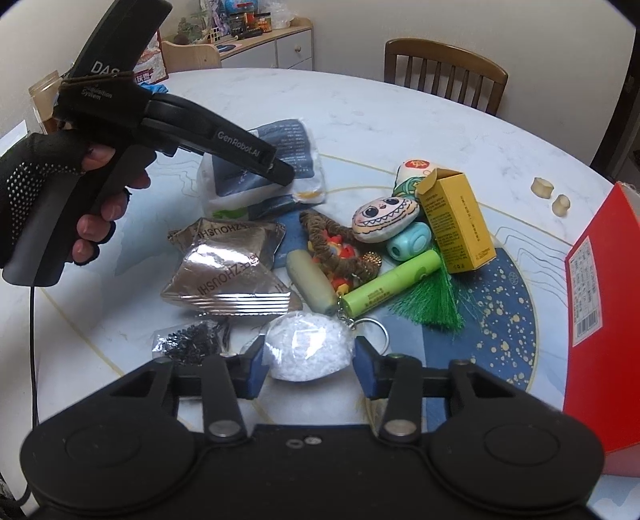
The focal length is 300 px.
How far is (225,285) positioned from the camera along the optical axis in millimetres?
182

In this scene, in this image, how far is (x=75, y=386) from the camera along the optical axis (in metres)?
0.168

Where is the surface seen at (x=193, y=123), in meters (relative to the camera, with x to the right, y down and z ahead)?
(-0.062, -0.077, 0.131)

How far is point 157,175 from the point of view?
12.54 inches

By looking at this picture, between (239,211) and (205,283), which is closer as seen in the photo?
(205,283)

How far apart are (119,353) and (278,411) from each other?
13.1cm

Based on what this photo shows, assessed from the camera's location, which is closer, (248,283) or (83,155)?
(83,155)

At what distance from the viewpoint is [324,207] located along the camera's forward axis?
27.2cm

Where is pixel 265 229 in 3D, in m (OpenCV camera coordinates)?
(-0.036, -0.032, 0.216)

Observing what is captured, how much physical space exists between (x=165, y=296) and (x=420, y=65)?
1158 mm

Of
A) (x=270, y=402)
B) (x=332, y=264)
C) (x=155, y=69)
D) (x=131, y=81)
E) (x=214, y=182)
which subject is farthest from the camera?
(x=155, y=69)

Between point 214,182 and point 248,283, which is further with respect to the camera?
point 214,182

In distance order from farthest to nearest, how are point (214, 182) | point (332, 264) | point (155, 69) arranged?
point (155, 69) → point (214, 182) → point (332, 264)

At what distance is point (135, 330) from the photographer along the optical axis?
0.199 m

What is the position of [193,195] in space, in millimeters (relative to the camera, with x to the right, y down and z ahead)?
(-128, -82, 289)

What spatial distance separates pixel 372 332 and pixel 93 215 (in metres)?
0.199

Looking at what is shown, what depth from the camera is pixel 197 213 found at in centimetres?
27.3

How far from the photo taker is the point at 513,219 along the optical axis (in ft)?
0.866

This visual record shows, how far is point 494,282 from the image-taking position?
21.9cm

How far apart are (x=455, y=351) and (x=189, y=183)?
306mm

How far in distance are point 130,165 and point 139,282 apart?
0.116 meters

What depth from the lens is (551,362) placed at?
17.3cm

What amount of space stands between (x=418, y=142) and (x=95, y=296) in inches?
15.96
